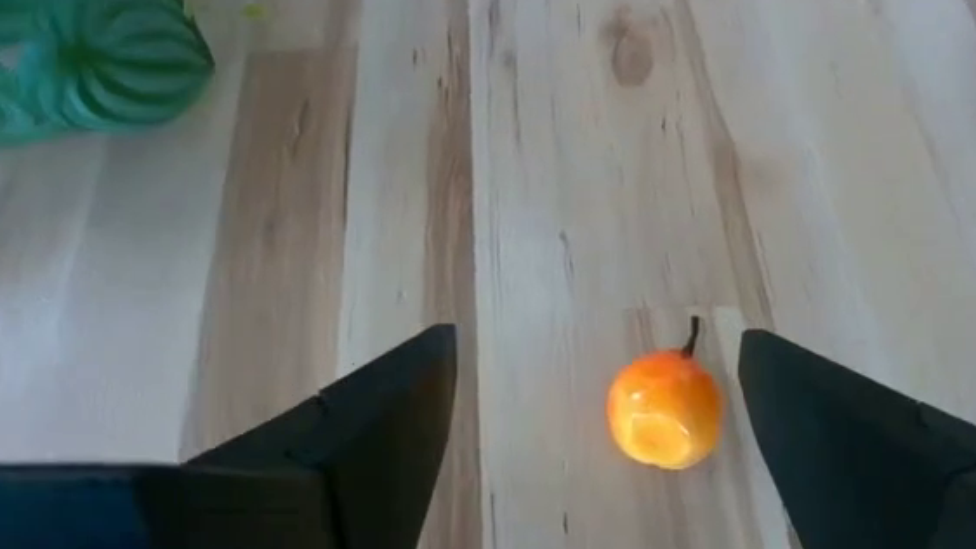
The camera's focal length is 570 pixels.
> What is the separation between the fingertips and the small glossy orange fruit near (662, 409)? No need to be exact.
2 inches
